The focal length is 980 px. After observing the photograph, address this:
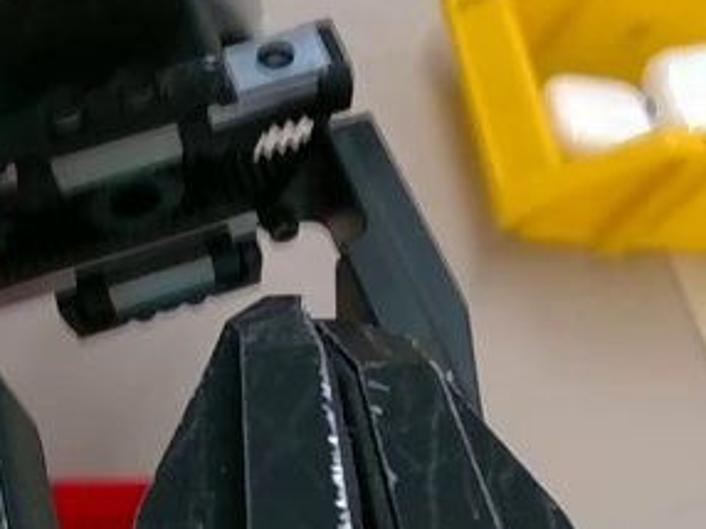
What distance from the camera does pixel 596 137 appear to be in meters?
0.391

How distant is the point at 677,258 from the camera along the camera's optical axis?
16.03 inches

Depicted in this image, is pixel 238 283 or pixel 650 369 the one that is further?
pixel 650 369

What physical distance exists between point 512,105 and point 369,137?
0.217 metres

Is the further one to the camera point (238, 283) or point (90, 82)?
point (238, 283)

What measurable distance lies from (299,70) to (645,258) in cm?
28.5

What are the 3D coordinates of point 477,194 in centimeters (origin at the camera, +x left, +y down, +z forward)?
(-4.7, -2.7, 38.4)

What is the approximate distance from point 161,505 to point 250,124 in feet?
0.287

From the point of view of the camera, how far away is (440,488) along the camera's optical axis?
67 mm

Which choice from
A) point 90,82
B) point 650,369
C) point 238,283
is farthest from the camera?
point 650,369

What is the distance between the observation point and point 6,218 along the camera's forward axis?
0.457ft

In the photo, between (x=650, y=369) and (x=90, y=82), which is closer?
(x=90, y=82)

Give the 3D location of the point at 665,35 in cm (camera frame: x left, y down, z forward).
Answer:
(-12.9, -9.6, 42.5)

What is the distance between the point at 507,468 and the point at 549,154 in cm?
28.5

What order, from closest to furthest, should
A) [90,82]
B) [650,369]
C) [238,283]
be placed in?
1. [90,82]
2. [238,283]
3. [650,369]

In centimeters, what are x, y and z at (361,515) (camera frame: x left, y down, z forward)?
(0.0, 1.6, 6.4)

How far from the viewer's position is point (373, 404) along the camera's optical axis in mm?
72

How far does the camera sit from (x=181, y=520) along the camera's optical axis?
0.212ft

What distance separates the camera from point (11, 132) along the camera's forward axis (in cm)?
13.2

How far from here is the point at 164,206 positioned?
15.0 cm

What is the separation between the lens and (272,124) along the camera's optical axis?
0.483 feet

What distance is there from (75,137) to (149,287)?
0.038 m
